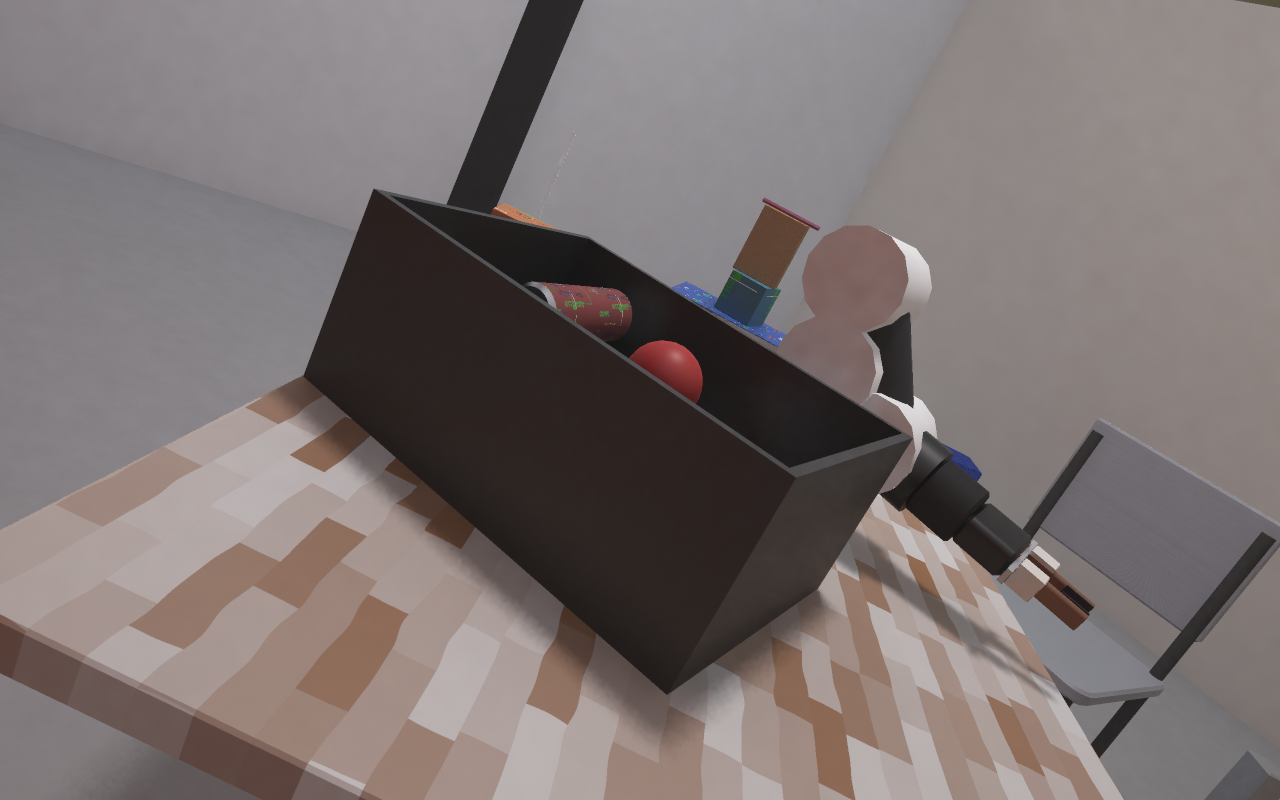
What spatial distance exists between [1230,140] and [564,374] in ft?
13.542

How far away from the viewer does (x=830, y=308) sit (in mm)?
885

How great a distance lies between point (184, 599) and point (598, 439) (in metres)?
0.256

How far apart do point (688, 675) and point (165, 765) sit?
89.7cm

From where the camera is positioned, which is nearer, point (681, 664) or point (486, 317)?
point (681, 664)

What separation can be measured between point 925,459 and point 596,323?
0.366m

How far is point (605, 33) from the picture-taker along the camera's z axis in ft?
12.498

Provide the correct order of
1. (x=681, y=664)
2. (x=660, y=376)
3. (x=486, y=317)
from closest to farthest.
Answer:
(x=681, y=664) < (x=486, y=317) < (x=660, y=376)

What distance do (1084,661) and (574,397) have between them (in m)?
1.493

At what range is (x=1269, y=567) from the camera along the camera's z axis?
3297mm

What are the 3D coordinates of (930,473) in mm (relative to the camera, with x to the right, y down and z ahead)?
(298, 75, 883)

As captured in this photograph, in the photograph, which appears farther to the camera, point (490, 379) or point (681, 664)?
point (490, 379)

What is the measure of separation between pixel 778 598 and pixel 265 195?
334.3 cm

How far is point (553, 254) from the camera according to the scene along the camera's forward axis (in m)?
0.883

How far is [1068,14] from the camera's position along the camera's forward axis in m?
4.294

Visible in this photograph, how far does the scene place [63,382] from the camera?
1763 mm

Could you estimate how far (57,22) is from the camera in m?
2.849

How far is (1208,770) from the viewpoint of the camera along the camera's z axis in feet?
8.859

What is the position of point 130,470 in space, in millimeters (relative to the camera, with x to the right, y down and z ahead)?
(-302, 42, 510)

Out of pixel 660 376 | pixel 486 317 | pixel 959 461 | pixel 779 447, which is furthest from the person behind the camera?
pixel 959 461

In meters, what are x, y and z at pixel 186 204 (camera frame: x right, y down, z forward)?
(-1.595, -0.688, 3.032)

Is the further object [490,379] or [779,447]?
[779,447]

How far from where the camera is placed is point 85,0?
285.6cm
